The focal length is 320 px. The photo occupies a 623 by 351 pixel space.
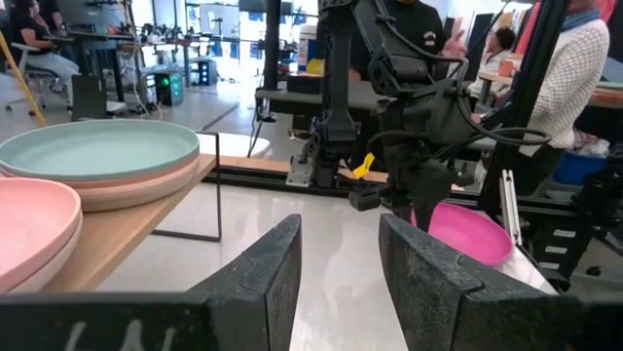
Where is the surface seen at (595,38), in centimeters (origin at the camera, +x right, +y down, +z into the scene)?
(95.0, -47.3, 105.5)

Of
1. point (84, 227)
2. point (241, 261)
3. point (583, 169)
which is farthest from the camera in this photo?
point (583, 169)

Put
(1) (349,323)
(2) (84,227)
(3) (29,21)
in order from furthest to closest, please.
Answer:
(3) (29,21)
(1) (349,323)
(2) (84,227)

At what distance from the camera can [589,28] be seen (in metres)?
1.059

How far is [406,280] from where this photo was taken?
83mm

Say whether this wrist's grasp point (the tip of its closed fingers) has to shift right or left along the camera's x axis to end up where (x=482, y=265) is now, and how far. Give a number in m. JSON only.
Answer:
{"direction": "right", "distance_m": 0.027}

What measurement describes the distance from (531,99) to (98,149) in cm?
73.3

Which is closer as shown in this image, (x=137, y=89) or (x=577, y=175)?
(x=577, y=175)

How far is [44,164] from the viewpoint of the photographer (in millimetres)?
329

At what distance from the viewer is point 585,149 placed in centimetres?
215.8

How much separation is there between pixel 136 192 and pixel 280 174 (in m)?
0.489

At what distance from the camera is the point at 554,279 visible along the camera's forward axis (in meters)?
0.504

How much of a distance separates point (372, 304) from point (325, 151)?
1.105ft

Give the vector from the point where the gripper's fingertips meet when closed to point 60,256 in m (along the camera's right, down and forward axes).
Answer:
(-0.158, 0.026, 0.072)

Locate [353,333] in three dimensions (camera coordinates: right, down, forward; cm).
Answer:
(4.8, 18.7, 37.8)

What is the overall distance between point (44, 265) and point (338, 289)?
34.8cm

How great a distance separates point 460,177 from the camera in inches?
18.49

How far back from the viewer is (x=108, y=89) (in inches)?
142.14

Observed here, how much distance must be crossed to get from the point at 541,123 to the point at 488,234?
2.907ft

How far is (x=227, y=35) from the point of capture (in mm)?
4320

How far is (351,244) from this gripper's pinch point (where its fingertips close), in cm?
45.3

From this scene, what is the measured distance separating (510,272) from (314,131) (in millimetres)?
443

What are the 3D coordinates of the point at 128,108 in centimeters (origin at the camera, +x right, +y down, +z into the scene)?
(-211.7, -80.1, 357.7)

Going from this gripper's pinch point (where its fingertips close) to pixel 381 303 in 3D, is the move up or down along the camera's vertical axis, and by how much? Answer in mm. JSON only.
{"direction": "down", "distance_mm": 150}

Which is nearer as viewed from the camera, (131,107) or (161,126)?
(161,126)

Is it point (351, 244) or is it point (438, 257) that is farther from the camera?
point (351, 244)

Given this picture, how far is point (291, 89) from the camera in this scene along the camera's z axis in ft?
3.550
